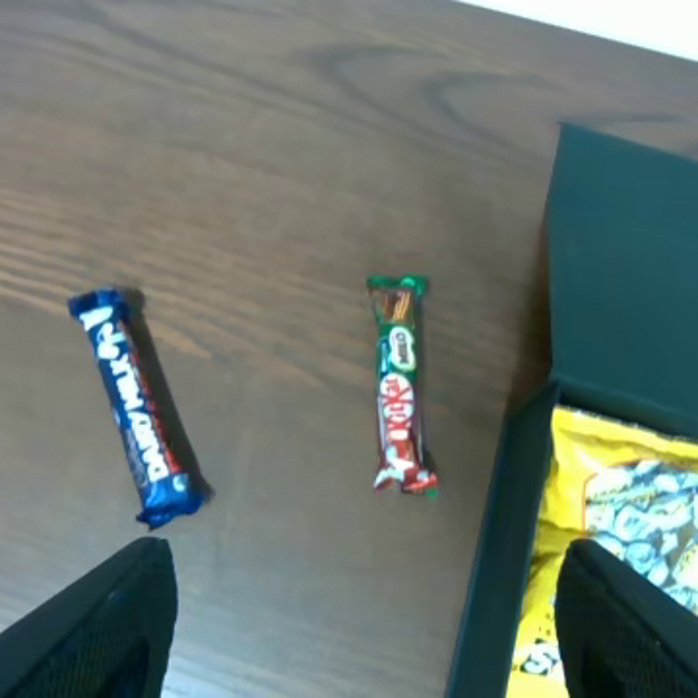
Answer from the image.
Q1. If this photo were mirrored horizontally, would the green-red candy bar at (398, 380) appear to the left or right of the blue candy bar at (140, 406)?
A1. left

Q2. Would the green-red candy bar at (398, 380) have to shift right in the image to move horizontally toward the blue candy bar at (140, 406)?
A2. no

